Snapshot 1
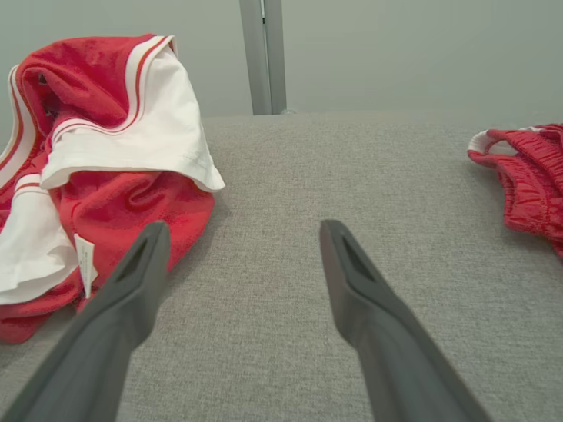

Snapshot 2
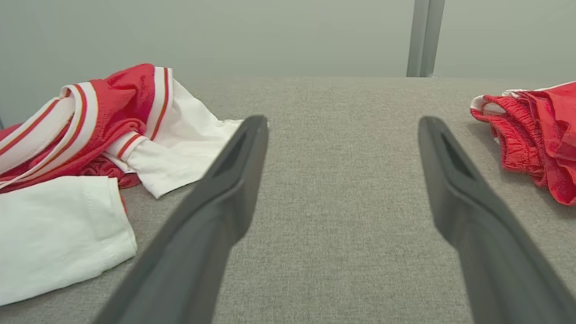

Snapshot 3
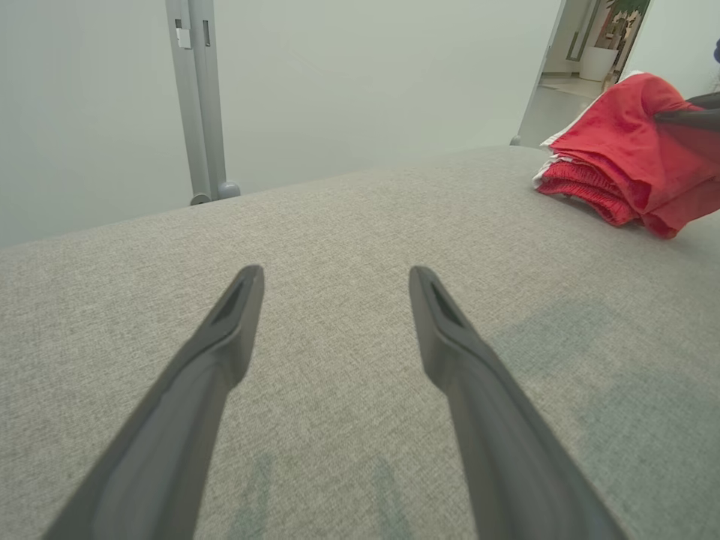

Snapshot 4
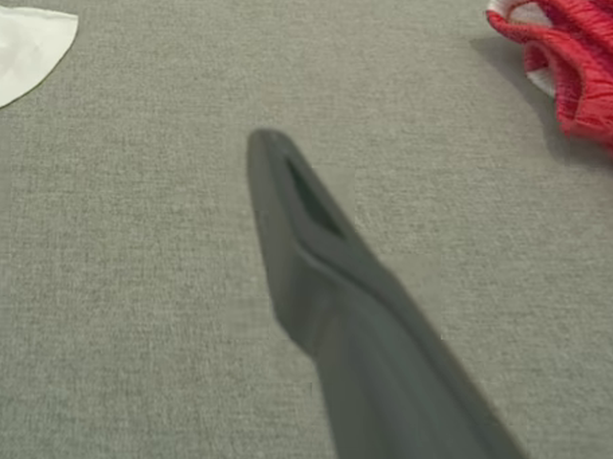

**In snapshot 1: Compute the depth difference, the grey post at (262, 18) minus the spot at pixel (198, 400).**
The grey post at (262, 18) sits 49.1 cm further back.

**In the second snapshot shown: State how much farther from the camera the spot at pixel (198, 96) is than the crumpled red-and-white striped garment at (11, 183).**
About 19.1 cm further away.

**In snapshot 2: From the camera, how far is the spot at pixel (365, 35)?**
Maybe 79.0 cm.

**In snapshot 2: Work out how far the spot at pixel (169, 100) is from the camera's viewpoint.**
The spot at pixel (169, 100) sits about 36.8 cm away.

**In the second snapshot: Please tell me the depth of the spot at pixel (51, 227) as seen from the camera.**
About 26.3 cm from the camera.

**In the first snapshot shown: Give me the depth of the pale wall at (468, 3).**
Maybe 63.6 cm.

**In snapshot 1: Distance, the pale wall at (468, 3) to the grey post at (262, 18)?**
About 33.5 cm apart.

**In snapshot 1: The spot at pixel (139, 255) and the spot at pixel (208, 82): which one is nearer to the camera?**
It looks like the spot at pixel (139, 255) is nearer.

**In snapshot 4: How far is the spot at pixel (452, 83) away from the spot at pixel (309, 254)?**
Approximately 28.2 cm.

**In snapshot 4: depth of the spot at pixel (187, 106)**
Looks like 29.1 cm.

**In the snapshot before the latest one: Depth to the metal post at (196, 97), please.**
54.4 cm or so.

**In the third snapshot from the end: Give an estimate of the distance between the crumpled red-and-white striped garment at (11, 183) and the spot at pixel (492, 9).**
Straight line: 85.8 cm.

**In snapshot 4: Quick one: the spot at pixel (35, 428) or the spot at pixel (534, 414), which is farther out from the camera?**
The spot at pixel (534, 414), by depth.

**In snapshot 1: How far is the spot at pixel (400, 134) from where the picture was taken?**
Looks like 37.3 cm.

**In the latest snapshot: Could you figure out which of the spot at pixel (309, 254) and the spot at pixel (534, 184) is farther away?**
That's the spot at pixel (534, 184).

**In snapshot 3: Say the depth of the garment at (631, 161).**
I'd say 37.1 cm.

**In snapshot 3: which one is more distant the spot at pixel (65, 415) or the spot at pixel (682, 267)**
The spot at pixel (682, 267) is further away.

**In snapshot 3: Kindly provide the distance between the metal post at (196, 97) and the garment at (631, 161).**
approx 57.5 cm

